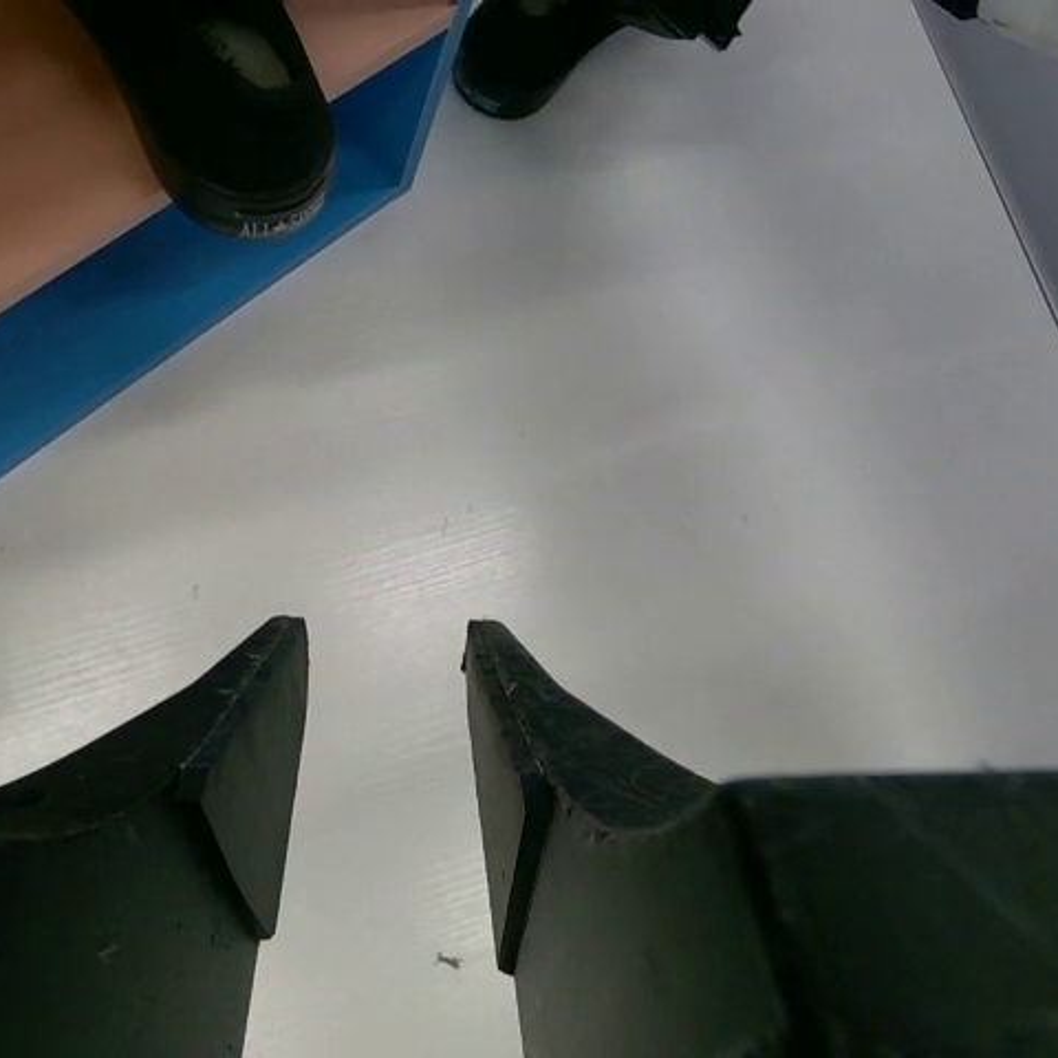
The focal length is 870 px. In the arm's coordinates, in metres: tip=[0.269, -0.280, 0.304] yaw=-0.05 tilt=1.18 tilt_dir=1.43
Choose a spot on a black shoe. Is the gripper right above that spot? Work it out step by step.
Black shoe: pixel (228, 104)
Going straight down, the gripper lands at: (279, 735)
Gap right in the picture: about -0.037 m
Gap up in the picture: about 0.187 m
Picture right, in the arm's axes = (cos(yaw), sin(yaw)) = (cos(-0.05), sin(-0.05)) = (0.999, -0.050)
Picture up, in the arm's axes = (-sin(yaw), cos(yaw)) = (0.050, 0.999)
Move = gap right * picture right + gap up * picture up = -0.037 * (0.999, -0.050) + 0.187 * (0.050, 0.999) = (-0.028, 0.189) m
New position = tip + move = (0.269, -0.280) + (-0.028, 0.189) = (0.241, -0.091) m
Distance to move = sqrt((-0.028)^2 + 0.189^2) = 0.191 m
Lined up (within 0.02 m)? 0.191 >= 0.02, so no
